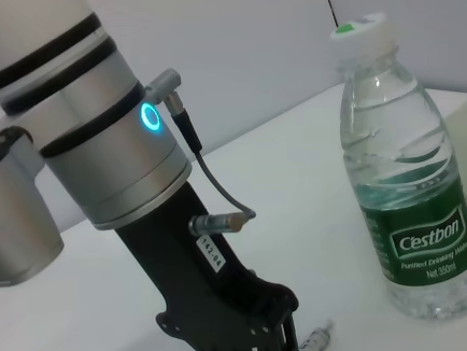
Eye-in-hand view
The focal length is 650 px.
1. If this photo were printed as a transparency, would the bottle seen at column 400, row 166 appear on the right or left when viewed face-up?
right
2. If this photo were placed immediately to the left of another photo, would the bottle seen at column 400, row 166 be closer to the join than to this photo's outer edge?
yes
